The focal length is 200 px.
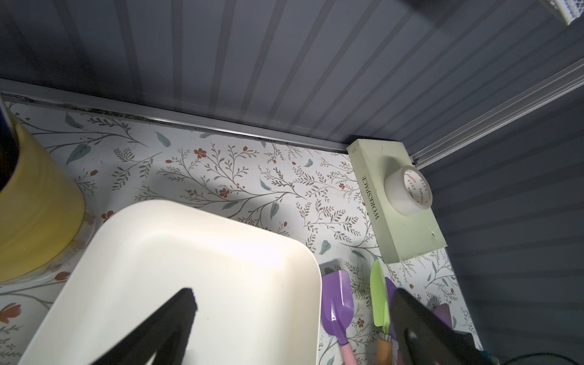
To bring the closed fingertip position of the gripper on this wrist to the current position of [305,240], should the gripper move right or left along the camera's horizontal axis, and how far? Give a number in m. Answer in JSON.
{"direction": "right", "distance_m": 0.026}

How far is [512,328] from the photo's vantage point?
1.586 feet

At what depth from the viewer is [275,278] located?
1.074 feet

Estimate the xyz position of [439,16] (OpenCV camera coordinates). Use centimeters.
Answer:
(20.9, -21.9, 28.9)

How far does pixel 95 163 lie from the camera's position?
0.910 ft

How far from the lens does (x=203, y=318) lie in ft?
0.87

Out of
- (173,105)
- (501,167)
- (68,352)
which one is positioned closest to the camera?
(68,352)

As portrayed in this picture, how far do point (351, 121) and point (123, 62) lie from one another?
424mm

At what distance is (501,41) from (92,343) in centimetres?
68.4

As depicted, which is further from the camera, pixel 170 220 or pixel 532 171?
pixel 532 171

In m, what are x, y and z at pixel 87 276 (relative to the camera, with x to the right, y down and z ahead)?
(-0.196, 0.085, 0.195)

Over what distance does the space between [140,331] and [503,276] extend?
2.414 feet

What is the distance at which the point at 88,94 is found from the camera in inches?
12.76

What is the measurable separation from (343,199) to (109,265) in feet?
1.31

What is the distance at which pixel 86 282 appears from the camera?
0.20 metres

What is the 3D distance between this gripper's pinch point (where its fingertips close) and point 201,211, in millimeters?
183

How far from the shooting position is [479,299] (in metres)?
0.54

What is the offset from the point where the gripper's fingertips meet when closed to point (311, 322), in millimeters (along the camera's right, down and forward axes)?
(26, 120, 170)

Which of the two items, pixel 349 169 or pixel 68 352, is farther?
pixel 349 169

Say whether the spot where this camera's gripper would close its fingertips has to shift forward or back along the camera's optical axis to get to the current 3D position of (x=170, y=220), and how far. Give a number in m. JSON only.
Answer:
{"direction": "forward", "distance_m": 0.172}

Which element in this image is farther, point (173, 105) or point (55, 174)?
point (173, 105)

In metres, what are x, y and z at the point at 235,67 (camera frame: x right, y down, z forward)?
(-0.087, -0.166, 0.319)

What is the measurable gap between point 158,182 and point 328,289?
0.31 metres

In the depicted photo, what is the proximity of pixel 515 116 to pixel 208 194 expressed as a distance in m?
0.70

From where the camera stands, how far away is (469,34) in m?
0.32

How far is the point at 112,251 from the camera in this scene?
231 mm

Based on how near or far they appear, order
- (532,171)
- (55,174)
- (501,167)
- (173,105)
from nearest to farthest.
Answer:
1. (55,174)
2. (173,105)
3. (532,171)
4. (501,167)
